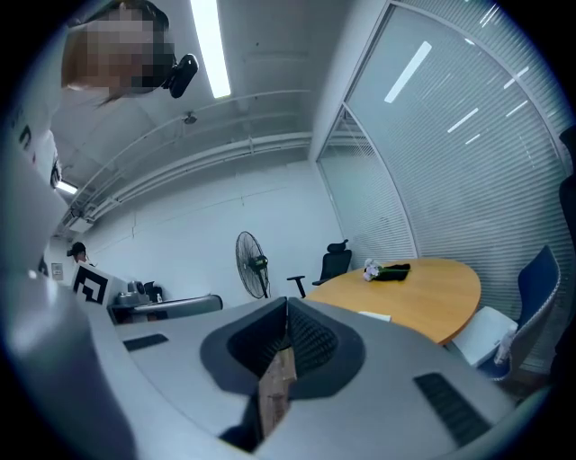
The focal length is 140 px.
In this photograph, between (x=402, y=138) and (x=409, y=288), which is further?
(x=402, y=138)

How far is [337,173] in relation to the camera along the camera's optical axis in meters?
1.745

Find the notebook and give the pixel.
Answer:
(378,316)

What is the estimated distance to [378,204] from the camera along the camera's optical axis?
1.170 m

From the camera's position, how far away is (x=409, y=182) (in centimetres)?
79.9

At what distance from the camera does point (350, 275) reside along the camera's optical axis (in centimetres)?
106.2

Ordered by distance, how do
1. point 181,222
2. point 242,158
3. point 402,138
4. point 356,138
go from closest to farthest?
point 402,138, point 356,138, point 181,222, point 242,158

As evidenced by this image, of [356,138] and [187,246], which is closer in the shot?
[356,138]

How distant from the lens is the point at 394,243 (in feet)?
3.467

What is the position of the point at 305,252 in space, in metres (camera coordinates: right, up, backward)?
(0.242, -0.379, -2.069)

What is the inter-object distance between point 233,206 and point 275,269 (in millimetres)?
1251

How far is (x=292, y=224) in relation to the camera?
7.063ft

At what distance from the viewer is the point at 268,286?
1.949m

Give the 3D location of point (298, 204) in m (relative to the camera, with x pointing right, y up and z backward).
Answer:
(0.140, 0.408, -2.232)

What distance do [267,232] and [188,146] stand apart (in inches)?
91.09

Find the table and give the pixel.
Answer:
[433, 282]

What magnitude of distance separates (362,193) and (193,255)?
2613 mm

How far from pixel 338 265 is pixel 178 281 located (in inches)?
100.14

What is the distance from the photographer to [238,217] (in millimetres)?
2122
